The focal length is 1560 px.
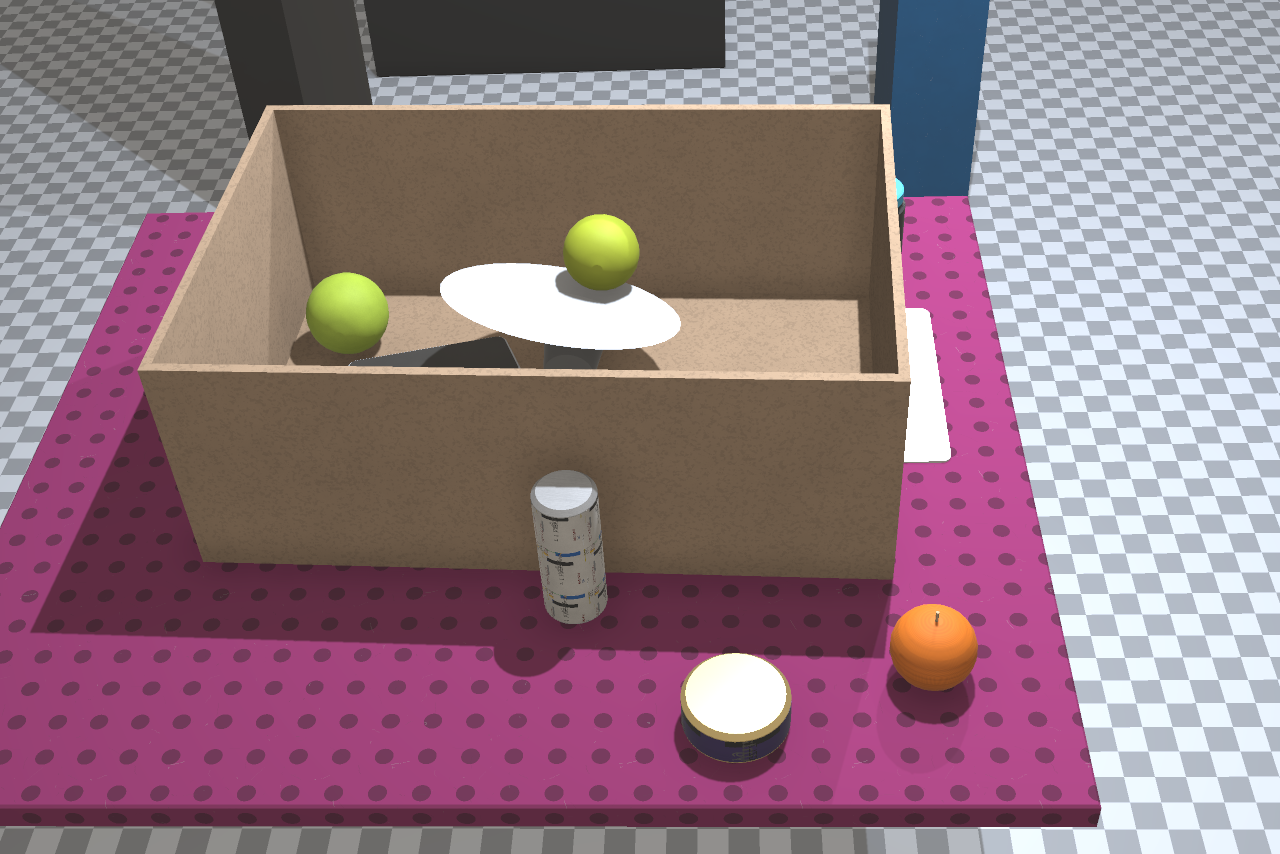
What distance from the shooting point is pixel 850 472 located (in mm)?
1239

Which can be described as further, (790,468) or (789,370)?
(789,370)

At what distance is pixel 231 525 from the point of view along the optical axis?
1337 millimetres

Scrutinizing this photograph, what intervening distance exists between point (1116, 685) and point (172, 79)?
233.6 cm

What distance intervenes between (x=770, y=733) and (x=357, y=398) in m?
0.411

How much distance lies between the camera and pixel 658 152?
4.956 feet

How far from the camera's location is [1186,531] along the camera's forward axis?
7.277 ft

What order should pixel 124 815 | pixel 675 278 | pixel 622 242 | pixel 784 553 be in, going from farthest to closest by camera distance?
pixel 675 278
pixel 622 242
pixel 784 553
pixel 124 815

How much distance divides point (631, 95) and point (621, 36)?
12.9 cm

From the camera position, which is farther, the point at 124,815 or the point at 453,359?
the point at 453,359

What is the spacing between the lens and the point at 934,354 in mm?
1531

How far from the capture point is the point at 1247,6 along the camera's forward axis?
3.339 metres

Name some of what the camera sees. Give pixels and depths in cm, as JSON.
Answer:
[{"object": "can", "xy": [736, 707], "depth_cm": 118.3}]

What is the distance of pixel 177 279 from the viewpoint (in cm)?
168.8

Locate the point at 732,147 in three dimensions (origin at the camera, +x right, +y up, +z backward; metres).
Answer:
(0.089, 0.269, -1.500)

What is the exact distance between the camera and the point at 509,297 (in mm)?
1471

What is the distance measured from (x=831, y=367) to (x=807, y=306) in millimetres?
99

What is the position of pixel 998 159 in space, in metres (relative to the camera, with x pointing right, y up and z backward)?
(0.677, 0.505, -2.947)
